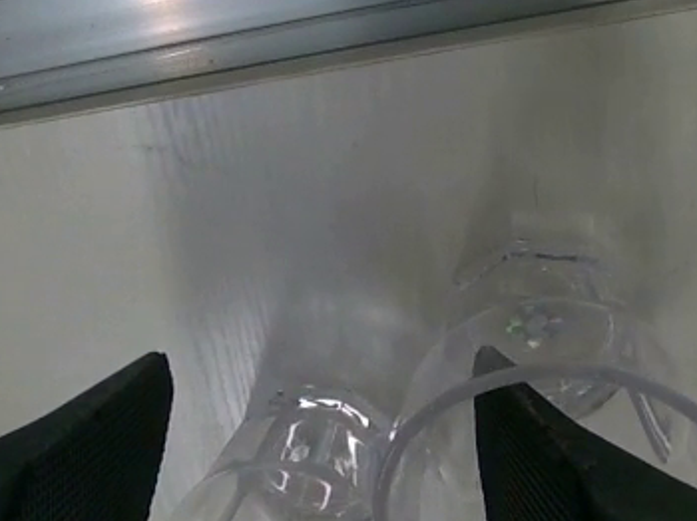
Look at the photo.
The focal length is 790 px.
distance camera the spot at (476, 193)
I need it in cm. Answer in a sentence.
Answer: It's about 18.4 cm away.
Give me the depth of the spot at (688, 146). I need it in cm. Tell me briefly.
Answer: Estimated at 17.1 cm.
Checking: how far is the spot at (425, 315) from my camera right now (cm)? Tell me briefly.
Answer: 19.8 cm, roughly.
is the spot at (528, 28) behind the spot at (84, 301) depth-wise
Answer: nope
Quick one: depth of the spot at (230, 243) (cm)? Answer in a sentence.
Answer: Its depth is about 20.0 cm.
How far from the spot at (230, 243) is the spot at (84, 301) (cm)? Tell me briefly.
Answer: Around 4.8 cm, point to point.
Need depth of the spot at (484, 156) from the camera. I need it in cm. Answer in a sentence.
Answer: It's about 18.0 cm away.
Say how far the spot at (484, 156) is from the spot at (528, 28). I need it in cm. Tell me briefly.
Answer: approx 2.9 cm
